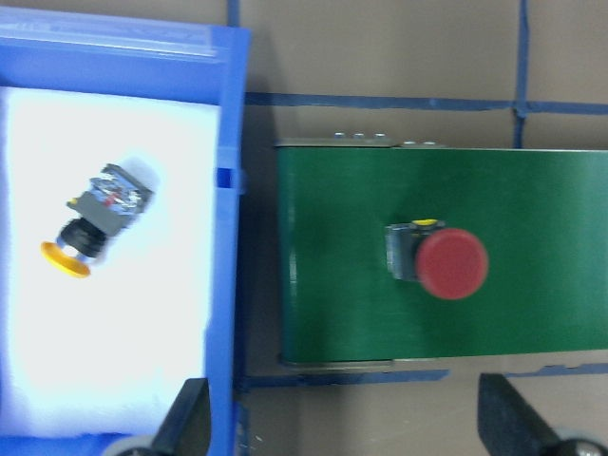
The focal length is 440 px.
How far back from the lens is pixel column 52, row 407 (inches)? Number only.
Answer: 13.0
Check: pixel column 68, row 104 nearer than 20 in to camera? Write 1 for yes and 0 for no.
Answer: 1
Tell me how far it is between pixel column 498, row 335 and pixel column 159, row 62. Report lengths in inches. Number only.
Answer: 12.0
